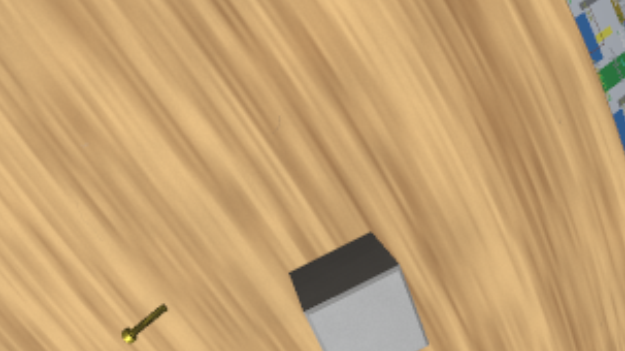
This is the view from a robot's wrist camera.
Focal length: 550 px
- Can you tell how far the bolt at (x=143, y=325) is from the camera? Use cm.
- About 18.0 cm.
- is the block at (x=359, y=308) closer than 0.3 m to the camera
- Yes.
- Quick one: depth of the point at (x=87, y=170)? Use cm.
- About 16.9 cm.
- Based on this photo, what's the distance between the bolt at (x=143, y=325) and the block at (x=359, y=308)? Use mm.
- Roughly 76 mm in a straight line.
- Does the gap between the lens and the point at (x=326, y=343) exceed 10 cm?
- Yes.
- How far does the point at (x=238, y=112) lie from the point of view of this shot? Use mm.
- Maybe 174 mm.
